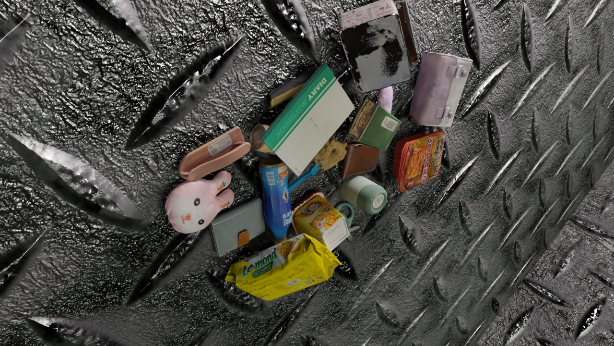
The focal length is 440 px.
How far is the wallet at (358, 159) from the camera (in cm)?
118.4
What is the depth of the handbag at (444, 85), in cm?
123.2
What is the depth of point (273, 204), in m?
0.982
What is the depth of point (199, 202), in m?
0.878
